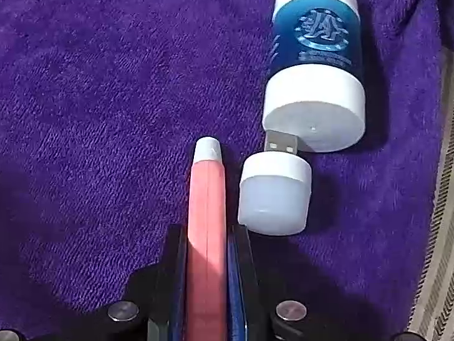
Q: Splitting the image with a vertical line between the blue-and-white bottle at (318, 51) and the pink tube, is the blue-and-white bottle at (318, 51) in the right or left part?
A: right
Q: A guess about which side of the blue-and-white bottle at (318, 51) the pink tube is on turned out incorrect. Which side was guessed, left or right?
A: right
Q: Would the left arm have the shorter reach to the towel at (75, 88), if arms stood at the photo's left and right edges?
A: yes
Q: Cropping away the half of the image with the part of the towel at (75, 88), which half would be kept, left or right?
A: right
